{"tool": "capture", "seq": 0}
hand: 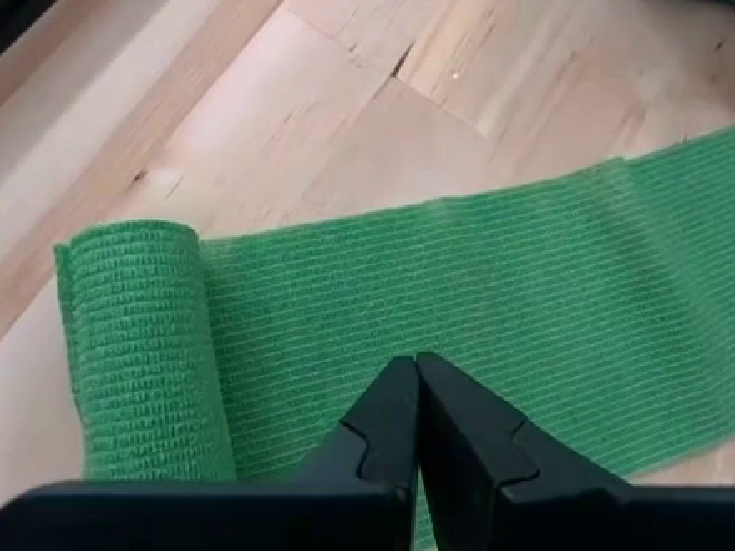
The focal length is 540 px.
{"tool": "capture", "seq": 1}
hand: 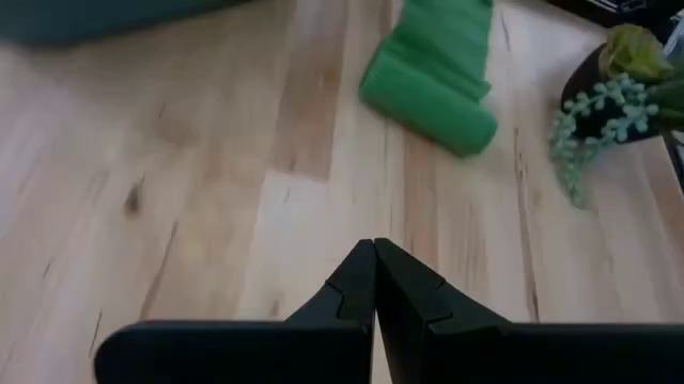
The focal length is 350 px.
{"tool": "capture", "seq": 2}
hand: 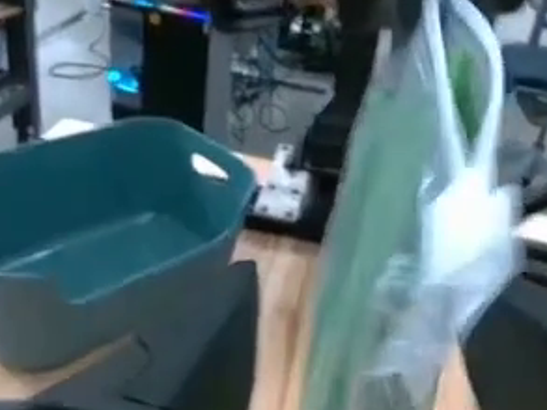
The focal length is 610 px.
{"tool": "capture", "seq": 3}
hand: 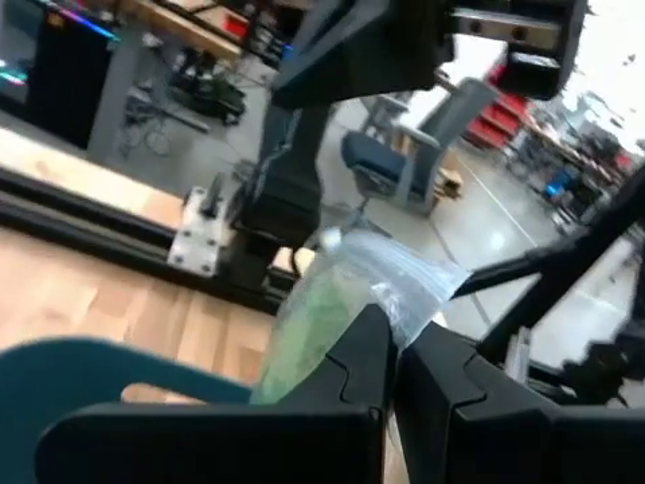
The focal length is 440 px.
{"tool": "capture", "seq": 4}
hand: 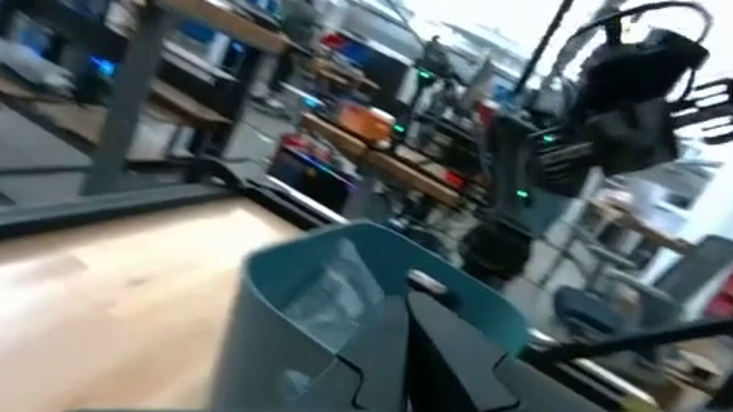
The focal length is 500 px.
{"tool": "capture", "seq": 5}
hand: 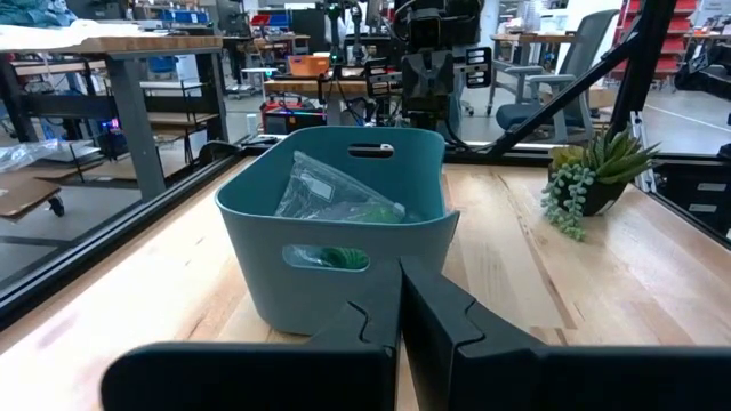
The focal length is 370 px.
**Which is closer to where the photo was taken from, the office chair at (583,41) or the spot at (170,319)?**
The spot at (170,319)

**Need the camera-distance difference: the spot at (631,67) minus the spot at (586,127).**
About -1.632 m

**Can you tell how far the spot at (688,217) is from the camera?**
About 0.519 m

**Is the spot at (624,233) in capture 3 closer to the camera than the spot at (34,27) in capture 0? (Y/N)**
N

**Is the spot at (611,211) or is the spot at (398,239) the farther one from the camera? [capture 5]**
The spot at (611,211)

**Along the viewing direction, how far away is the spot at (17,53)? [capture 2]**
About 1.940 m

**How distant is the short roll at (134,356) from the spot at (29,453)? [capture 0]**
About 0.050 m

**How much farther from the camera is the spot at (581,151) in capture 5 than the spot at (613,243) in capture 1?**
0.211 m

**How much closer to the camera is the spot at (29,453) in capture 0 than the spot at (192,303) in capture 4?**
0.304 m

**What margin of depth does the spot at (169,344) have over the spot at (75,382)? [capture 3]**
About 0.176 m

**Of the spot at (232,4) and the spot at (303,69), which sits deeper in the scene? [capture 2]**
The spot at (303,69)

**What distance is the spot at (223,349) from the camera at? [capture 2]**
About 0.077 m

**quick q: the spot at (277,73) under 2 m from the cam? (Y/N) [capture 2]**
N

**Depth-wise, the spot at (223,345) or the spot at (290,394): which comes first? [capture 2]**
The spot at (223,345)

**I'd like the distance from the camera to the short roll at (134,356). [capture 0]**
About 0.121 m

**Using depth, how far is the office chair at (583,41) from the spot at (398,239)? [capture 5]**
About 2.666 m

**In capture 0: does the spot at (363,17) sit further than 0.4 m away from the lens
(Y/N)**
N

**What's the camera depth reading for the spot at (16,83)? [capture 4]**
About 1.902 m

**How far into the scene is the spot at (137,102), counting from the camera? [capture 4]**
About 1.415 m

